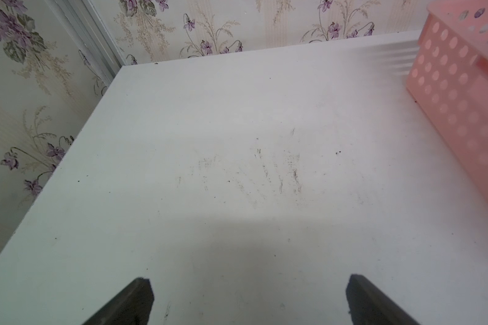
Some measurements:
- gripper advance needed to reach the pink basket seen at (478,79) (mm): 116
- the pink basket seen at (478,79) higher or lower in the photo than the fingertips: higher
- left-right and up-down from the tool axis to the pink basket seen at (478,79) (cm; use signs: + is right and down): [+18, -7]
